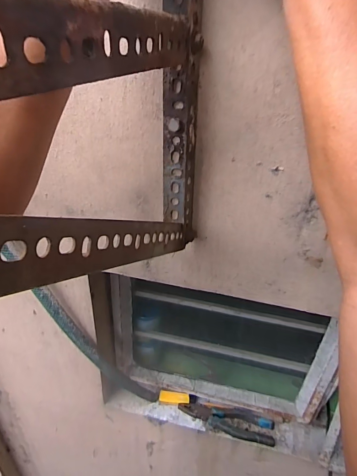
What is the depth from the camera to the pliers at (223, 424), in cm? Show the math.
Edge pixels: (178, 405), (272, 429)
Physical size across the view ≈ 20.9 cm
Apparent size = √((272 - 178)² + (429 - 405)²) = 97 px
Focal length ≈ 320 px
Distance = focal length · physical size / apparent size = 320 · 20.9 / 97 = 68.9 cm
